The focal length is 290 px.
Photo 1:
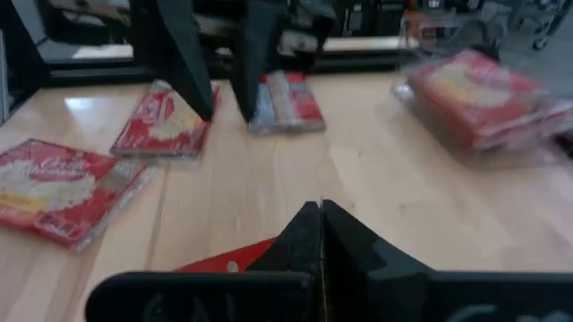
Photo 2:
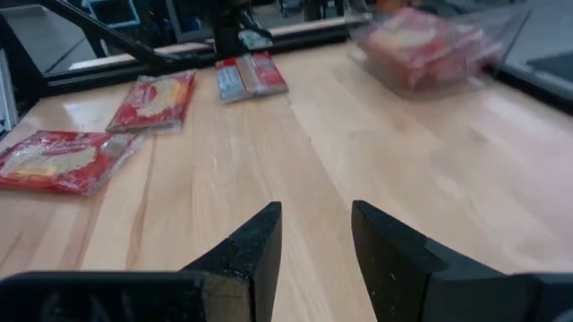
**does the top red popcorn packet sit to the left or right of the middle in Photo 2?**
left

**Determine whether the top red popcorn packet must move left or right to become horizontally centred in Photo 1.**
left

